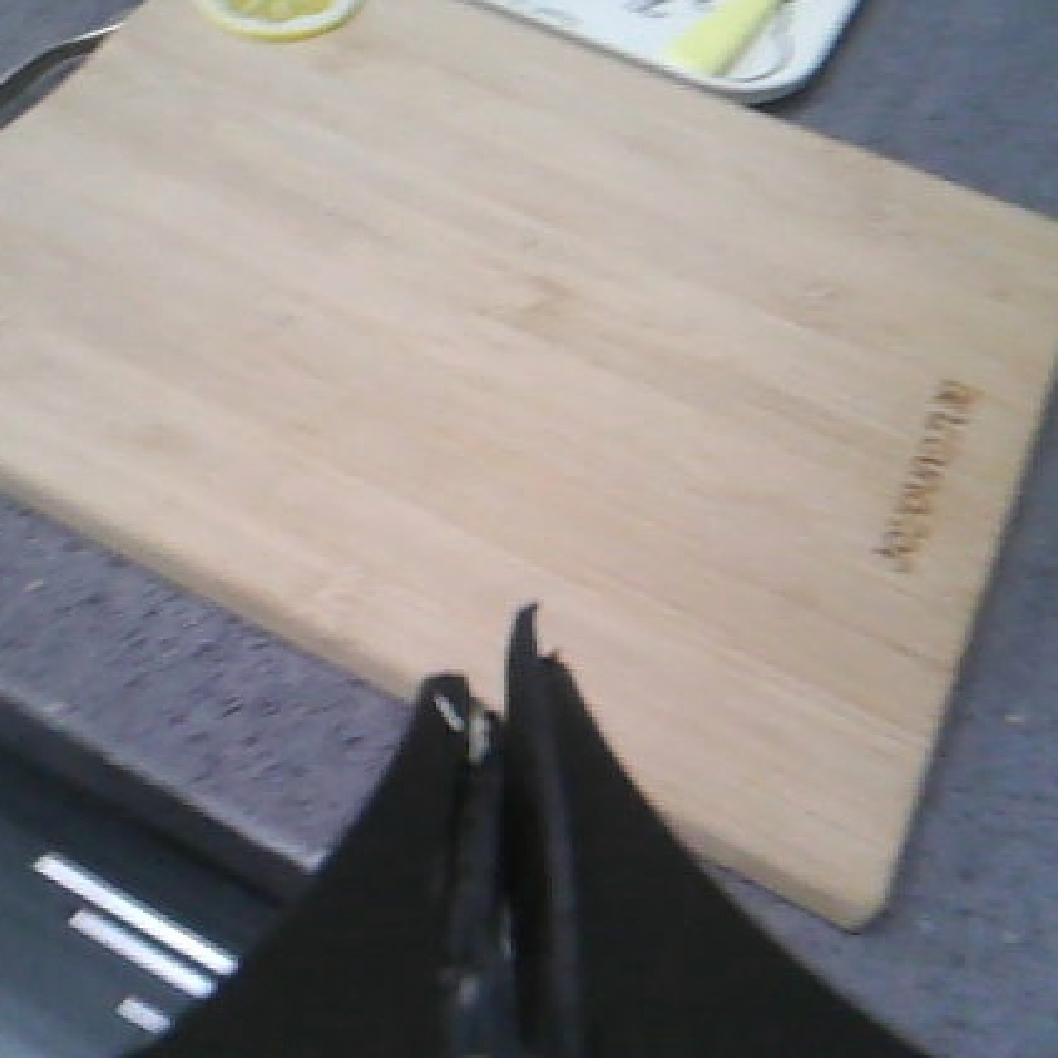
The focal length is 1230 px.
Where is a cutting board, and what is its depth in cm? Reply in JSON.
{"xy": [424, 319], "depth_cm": 35.9}
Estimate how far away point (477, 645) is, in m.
0.299
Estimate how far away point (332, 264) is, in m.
0.369
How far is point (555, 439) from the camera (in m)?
0.337
